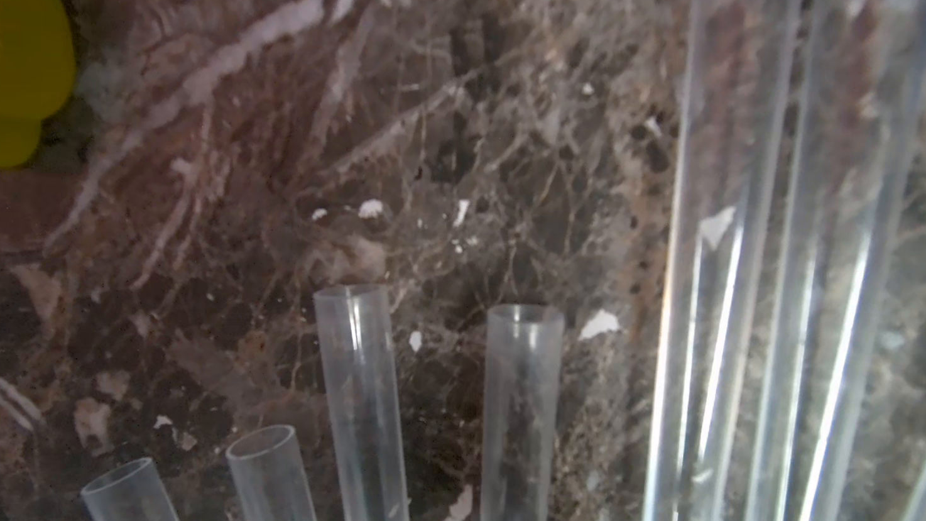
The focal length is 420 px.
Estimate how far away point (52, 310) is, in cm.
11.1
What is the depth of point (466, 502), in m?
0.10
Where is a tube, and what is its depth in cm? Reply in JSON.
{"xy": [522, 326], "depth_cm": 9.3}
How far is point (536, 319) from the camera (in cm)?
9.2
